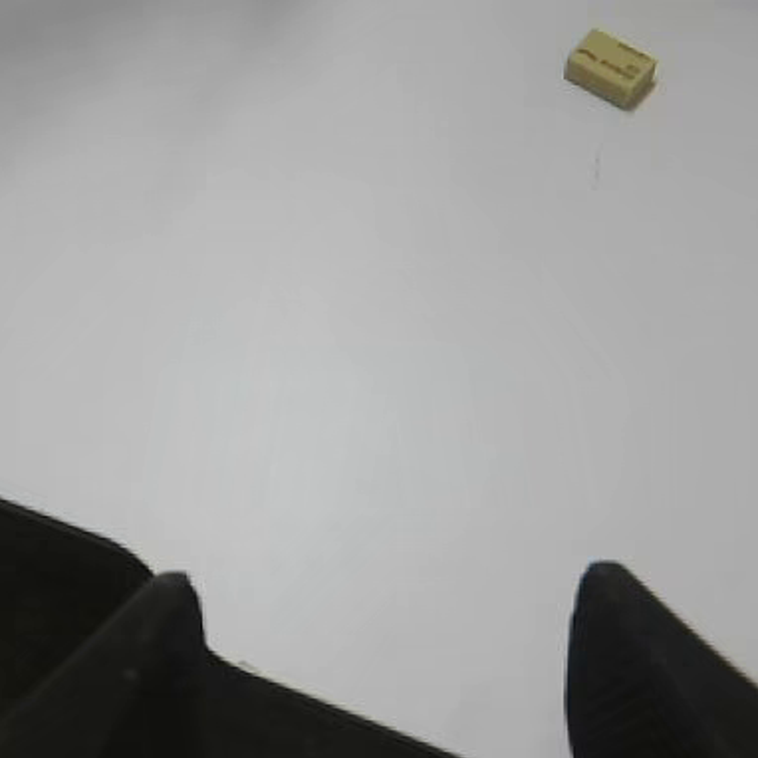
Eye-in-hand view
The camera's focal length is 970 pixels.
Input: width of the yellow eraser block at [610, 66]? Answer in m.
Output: 0.024
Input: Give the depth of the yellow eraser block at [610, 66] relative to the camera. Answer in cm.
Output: 39.7
